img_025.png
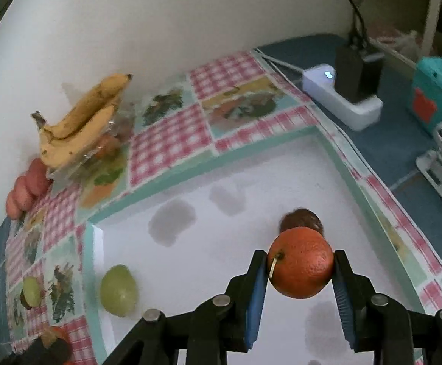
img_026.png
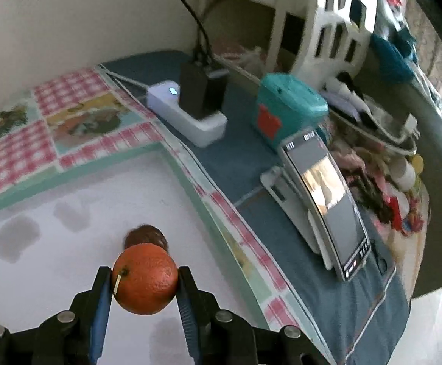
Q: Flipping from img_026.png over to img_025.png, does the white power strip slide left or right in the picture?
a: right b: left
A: a
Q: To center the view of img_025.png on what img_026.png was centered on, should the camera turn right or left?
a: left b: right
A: b
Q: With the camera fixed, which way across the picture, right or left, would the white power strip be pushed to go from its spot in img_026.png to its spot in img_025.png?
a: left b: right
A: b
